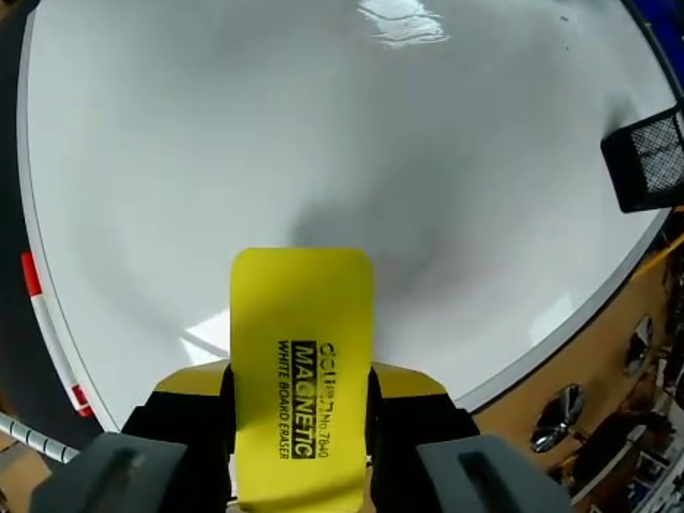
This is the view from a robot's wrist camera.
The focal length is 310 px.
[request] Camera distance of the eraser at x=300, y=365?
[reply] 94 mm
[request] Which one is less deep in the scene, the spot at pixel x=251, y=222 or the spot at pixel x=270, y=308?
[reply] The spot at pixel x=270, y=308
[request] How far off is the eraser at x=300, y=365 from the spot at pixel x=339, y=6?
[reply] 232 mm
